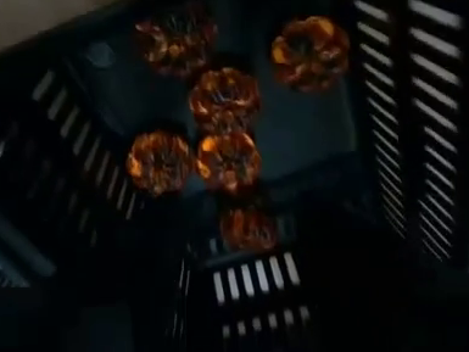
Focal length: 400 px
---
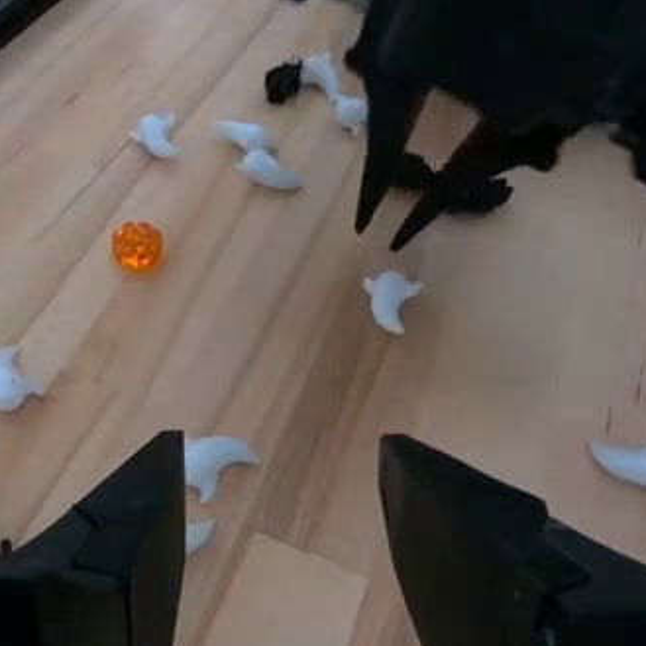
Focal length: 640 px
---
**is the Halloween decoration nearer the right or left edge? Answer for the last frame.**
left

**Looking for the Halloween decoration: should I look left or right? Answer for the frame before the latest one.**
right

